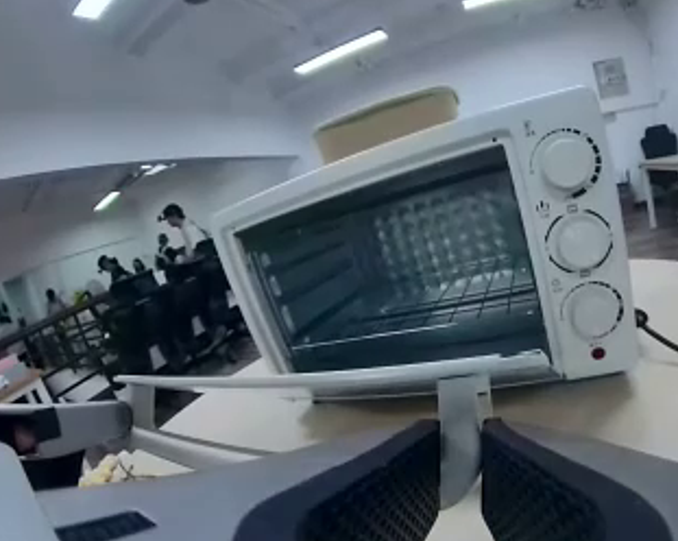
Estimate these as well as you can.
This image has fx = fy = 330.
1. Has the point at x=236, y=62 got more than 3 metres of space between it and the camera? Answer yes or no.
Yes.
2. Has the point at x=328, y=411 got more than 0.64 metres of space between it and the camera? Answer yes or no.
No.
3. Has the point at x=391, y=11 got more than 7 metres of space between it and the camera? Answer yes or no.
No.
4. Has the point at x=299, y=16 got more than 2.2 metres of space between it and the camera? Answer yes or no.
Yes.
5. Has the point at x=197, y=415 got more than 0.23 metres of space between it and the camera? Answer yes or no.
Yes.
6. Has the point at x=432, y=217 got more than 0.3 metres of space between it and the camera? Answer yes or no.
Yes.
